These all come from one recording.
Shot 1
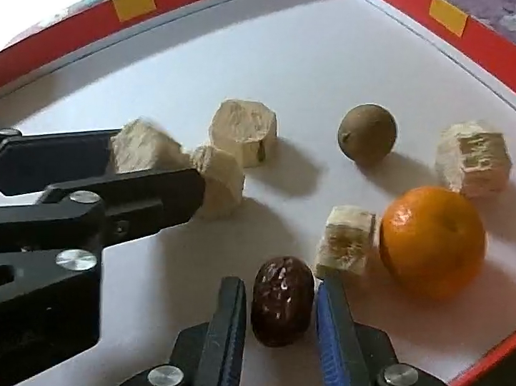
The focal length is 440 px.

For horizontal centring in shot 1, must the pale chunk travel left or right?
left
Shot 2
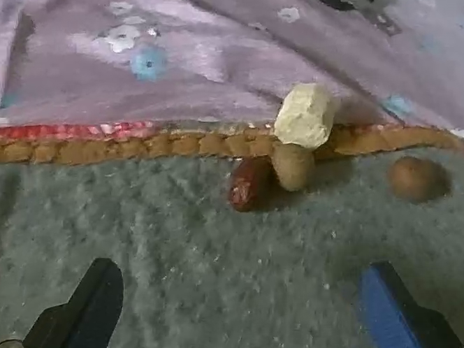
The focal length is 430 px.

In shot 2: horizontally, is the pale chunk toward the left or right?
right
